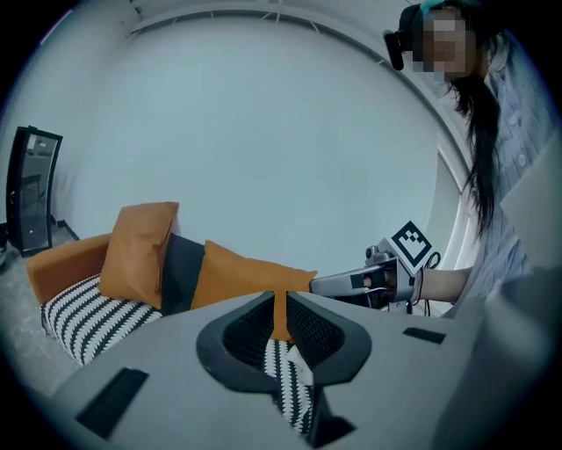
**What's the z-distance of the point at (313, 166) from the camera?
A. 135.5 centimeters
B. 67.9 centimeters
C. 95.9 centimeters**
B. 67.9 centimeters

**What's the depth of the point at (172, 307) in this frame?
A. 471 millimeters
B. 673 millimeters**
A. 471 millimeters

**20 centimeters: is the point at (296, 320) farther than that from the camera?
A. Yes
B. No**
B. No

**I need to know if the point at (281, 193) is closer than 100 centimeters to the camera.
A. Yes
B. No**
A. Yes

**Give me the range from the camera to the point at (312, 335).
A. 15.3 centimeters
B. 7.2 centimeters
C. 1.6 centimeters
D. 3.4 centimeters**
B. 7.2 centimeters

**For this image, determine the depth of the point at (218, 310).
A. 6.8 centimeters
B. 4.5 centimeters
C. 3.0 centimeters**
A. 6.8 centimeters

